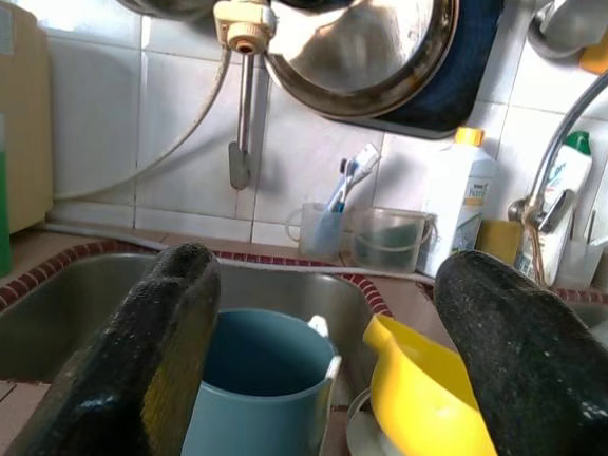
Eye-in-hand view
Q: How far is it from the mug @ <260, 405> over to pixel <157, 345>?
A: ~12.7 cm.
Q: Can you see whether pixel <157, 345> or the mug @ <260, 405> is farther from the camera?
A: The mug @ <260, 405>.
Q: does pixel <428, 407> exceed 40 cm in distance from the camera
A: No.
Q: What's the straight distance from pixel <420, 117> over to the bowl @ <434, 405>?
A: ~51.5 cm.
